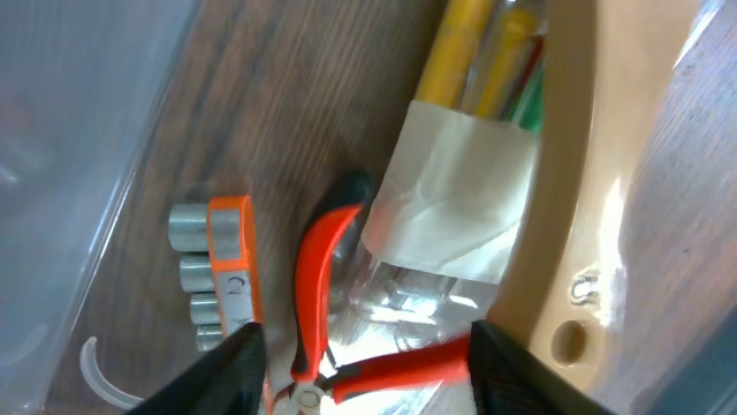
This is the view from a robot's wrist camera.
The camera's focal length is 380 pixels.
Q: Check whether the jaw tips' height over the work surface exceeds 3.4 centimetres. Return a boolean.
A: True.
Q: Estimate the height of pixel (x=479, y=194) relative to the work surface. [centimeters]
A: Approximately 3.4 centimetres.
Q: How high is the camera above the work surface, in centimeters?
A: Approximately 12.8 centimetres.
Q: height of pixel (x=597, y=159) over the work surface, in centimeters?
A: Approximately 6.7 centimetres.
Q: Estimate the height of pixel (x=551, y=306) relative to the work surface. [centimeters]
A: Approximately 7.5 centimetres.
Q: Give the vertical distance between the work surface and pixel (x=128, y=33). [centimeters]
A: Approximately 0.0 centimetres.
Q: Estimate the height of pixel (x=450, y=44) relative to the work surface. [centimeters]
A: Approximately 1.7 centimetres.
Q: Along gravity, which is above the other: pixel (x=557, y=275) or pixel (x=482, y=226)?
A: Pixel (x=557, y=275).
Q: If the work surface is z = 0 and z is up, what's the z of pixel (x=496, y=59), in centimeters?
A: Approximately 2.2 centimetres.
